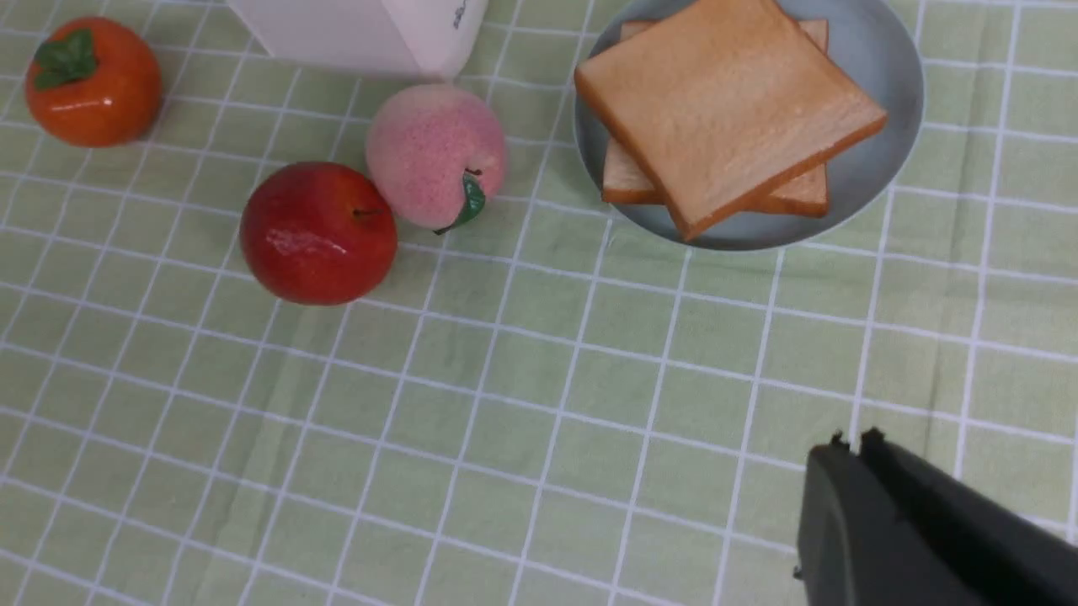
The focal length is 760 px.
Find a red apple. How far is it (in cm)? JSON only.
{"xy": [316, 224], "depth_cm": 40.2}
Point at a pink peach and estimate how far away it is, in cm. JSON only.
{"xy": [435, 137], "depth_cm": 39.8}
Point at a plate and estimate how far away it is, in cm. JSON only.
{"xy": [870, 47], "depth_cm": 42.6}
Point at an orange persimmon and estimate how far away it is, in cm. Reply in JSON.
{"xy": [95, 70], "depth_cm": 49.6}
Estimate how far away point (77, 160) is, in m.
0.558
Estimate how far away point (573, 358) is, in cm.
41.9
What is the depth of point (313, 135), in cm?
51.2
